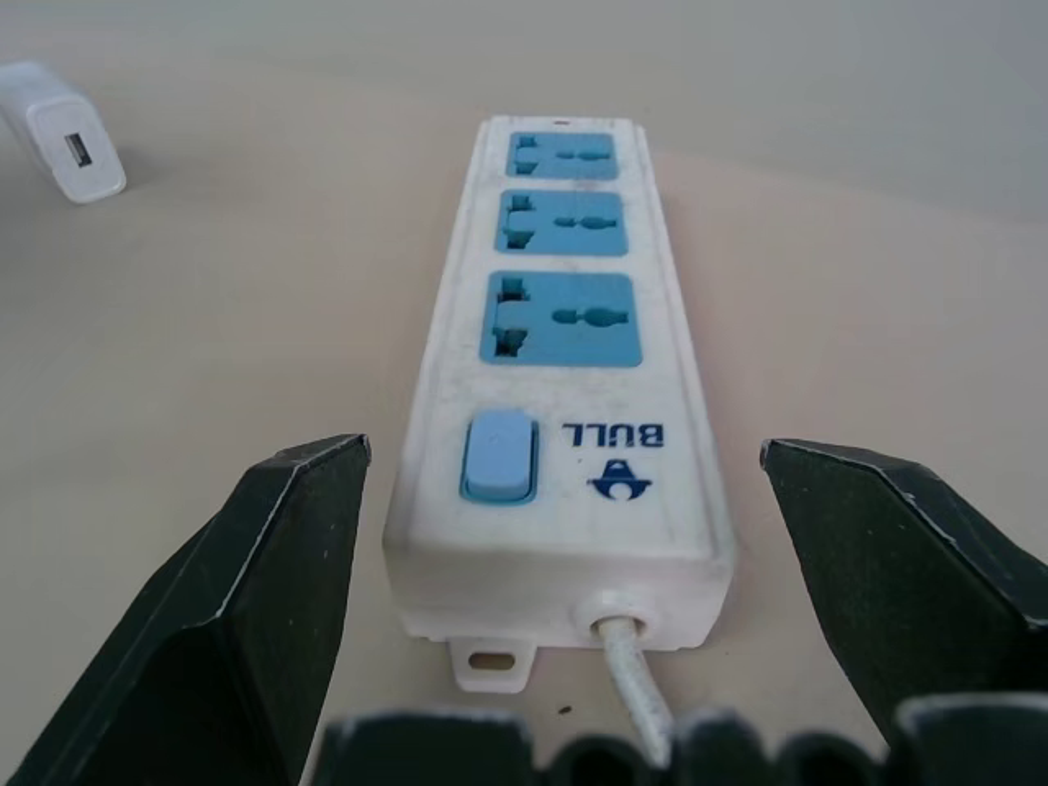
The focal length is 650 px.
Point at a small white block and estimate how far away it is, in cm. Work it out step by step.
Pixel: (58, 151)
Endpoints: (30, 152), (92, 104)
Size in the image = √((92 − 30)² + (152 − 104)²) = 78 px
Actual size ≈ 2.9 cm
Depth = focal length × actual size ÷ size in the image = 650 × 2.9 ÷ 78 = 24.2 cm
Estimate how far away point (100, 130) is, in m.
0.245
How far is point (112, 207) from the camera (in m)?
0.255
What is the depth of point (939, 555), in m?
0.065
